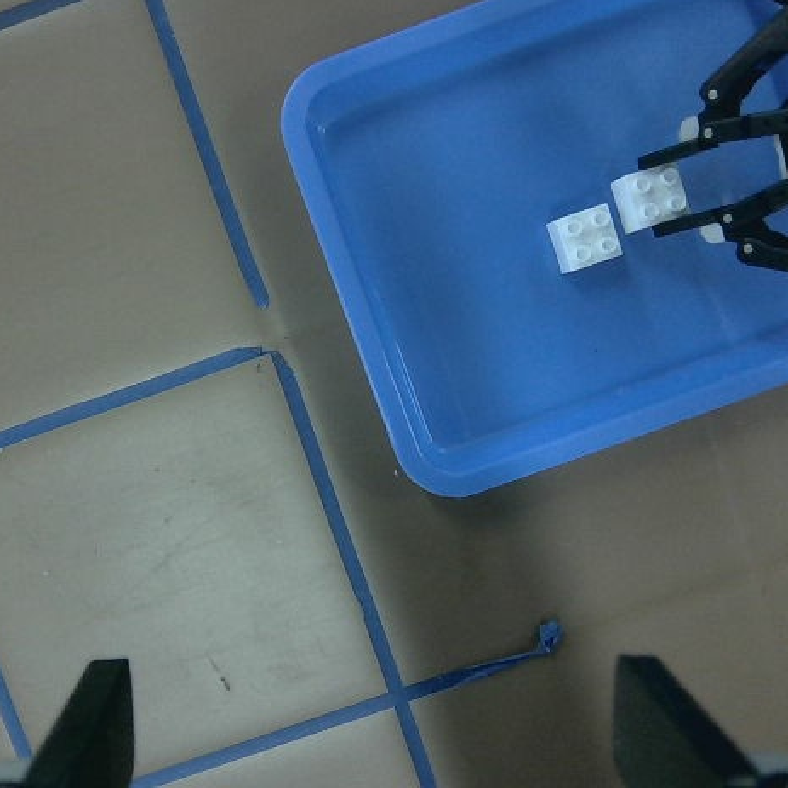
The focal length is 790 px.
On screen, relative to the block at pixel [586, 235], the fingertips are lower.
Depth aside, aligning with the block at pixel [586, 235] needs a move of 14 centimeters right and 11 centimeters up.
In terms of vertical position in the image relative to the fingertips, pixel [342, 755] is further down.
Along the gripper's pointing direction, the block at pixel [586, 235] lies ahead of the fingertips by 32 centimeters.
